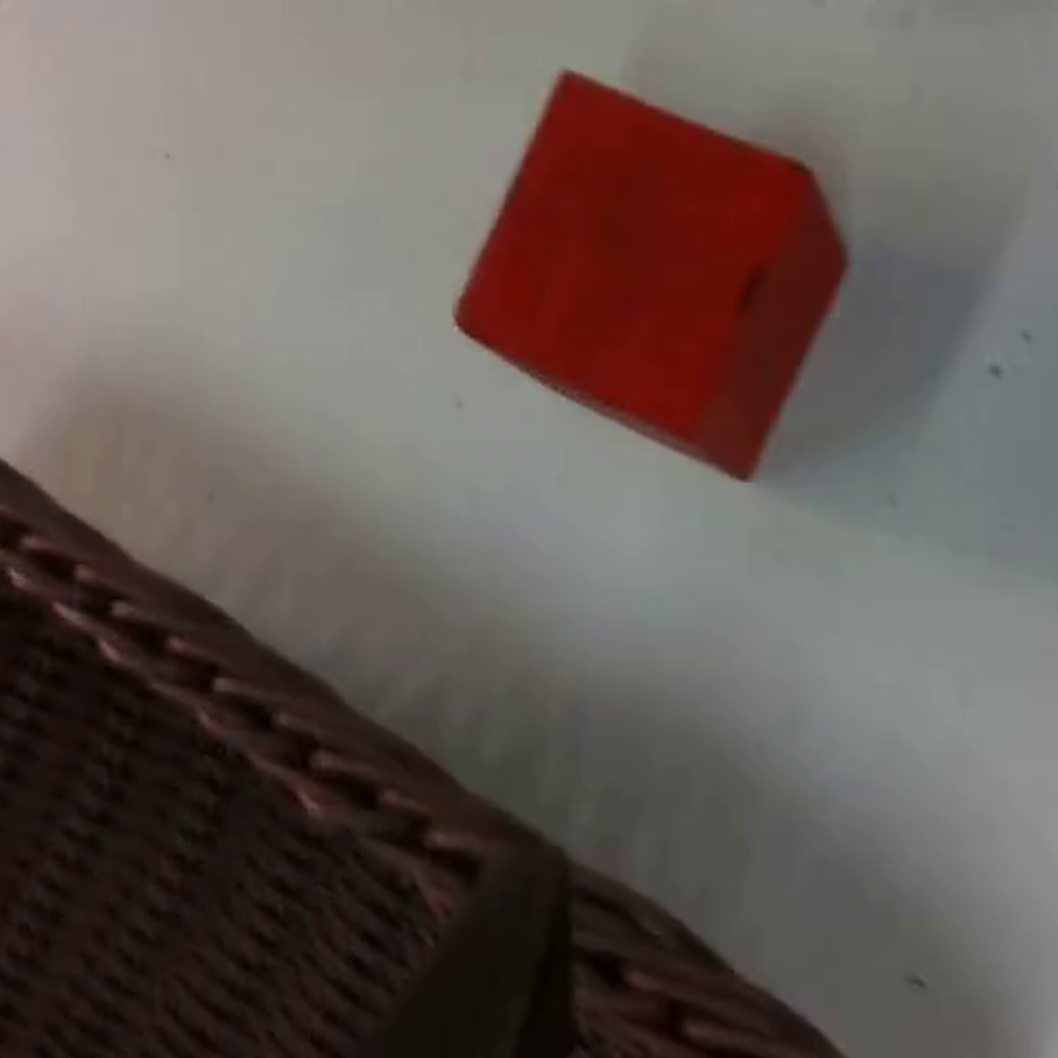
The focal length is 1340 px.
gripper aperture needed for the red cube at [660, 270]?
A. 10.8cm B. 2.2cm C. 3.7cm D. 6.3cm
D.
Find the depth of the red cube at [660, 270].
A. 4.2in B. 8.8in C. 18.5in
B.
